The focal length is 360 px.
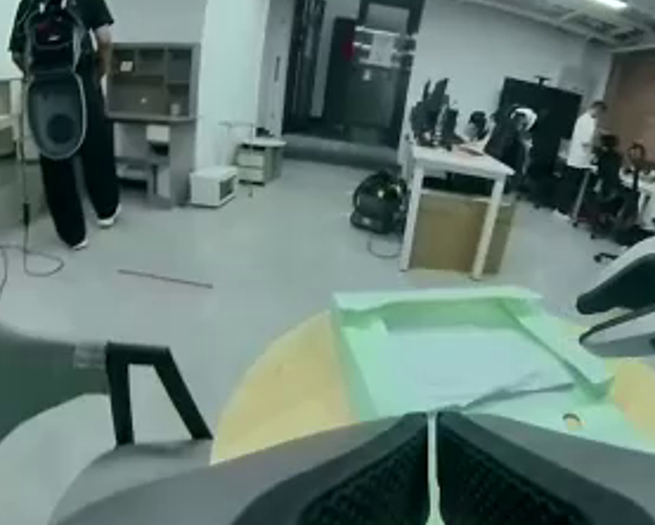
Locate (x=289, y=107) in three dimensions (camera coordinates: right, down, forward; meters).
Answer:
(-0.617, -2.253, 5.066)

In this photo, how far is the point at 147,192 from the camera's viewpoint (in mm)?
3202

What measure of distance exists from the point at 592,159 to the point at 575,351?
4.440 meters

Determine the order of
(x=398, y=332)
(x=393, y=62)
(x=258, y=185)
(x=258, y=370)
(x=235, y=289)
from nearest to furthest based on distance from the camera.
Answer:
(x=258, y=370)
(x=398, y=332)
(x=235, y=289)
(x=258, y=185)
(x=393, y=62)

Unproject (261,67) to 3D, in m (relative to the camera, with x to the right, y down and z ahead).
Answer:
(-0.864, -2.282, 3.985)

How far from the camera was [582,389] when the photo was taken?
14.45 inches

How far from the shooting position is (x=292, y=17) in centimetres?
444.7

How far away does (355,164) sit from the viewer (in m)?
5.071

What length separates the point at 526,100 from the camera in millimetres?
4097

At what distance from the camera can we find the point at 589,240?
324.0 cm

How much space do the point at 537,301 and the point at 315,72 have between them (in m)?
5.139

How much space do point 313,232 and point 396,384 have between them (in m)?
2.409

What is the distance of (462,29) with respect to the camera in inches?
155.80

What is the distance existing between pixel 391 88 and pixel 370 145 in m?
0.878

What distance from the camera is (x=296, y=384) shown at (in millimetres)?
406

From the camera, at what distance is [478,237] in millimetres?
2162

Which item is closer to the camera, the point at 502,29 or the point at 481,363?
the point at 481,363

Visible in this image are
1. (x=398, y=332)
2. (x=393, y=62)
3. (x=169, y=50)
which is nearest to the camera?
(x=398, y=332)

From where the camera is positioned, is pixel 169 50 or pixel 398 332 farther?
pixel 169 50

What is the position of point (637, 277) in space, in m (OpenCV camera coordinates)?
(0.253, 0.016, 0.224)

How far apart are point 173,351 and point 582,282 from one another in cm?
274.2

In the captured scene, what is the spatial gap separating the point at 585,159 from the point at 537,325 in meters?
4.388

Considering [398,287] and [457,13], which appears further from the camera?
[457,13]
